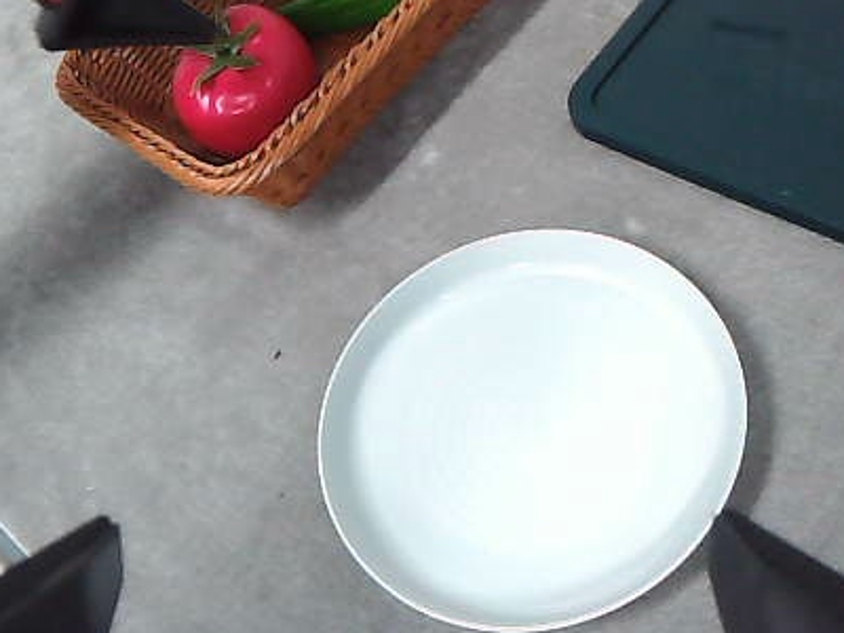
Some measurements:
> Gripper tips nearest to the plate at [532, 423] or the tomato?
the plate
